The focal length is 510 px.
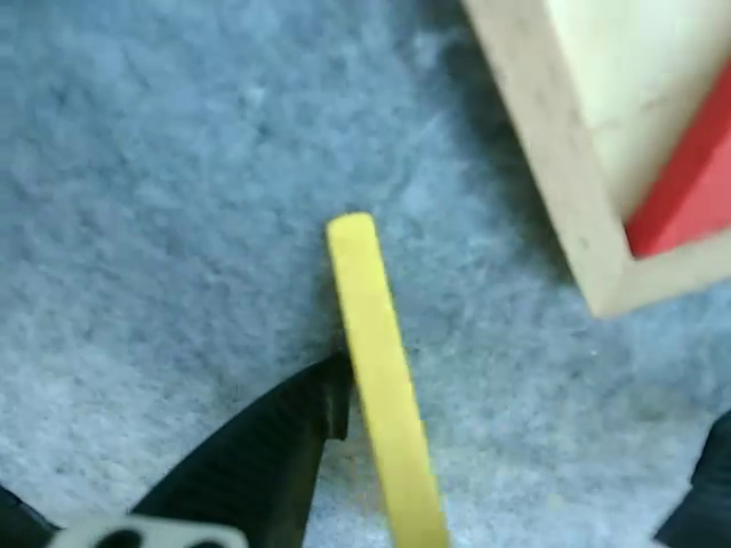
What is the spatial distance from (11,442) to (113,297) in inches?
2.58

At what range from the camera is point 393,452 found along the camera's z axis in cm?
7.8

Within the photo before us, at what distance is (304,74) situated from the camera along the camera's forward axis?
0.265 ft

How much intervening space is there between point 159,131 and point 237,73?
0.059 ft

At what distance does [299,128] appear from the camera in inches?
3.36

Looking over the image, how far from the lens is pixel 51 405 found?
128mm

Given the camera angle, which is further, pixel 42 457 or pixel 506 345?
pixel 42 457

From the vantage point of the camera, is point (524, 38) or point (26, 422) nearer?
point (524, 38)

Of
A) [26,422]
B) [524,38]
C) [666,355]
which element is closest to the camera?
[524,38]

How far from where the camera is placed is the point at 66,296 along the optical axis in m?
0.109

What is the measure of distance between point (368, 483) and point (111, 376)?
68mm

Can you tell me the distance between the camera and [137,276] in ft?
0.344

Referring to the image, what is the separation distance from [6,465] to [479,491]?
0.130m

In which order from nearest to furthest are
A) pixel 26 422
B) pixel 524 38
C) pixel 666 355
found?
1. pixel 524 38
2. pixel 666 355
3. pixel 26 422

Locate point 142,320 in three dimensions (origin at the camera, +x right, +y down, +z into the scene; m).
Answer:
(-0.051, 0.010, 0.111)

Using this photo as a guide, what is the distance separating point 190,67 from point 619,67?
65mm

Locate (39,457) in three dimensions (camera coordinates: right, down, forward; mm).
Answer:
(-92, 50, 139)

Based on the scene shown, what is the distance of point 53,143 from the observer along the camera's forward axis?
0.091m

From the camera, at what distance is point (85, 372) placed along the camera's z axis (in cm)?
12.1

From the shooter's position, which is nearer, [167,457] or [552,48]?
[552,48]

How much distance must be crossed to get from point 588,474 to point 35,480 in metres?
0.149

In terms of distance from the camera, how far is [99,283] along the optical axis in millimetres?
107

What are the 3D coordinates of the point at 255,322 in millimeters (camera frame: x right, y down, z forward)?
(-26, 10, 108)
